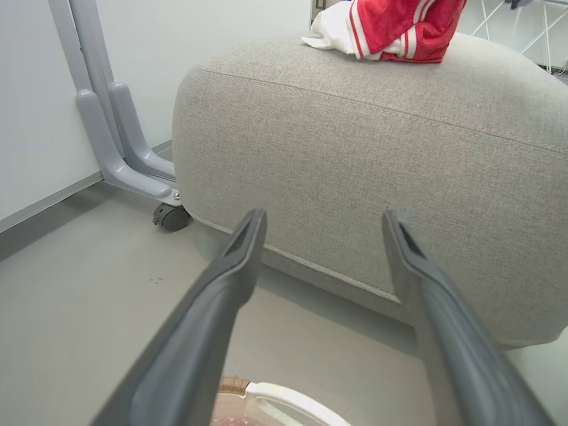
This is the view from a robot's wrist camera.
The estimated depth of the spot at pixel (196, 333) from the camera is 0.066 meters.
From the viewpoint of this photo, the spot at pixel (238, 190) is 0.373 meters away.
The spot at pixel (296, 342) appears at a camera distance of 0.416 meters.
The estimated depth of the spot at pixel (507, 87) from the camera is 0.266 meters.
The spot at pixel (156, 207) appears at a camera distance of 0.583 meters.
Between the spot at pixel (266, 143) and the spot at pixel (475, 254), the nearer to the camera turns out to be the spot at pixel (475, 254).
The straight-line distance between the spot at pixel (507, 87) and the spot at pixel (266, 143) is 0.258 meters.
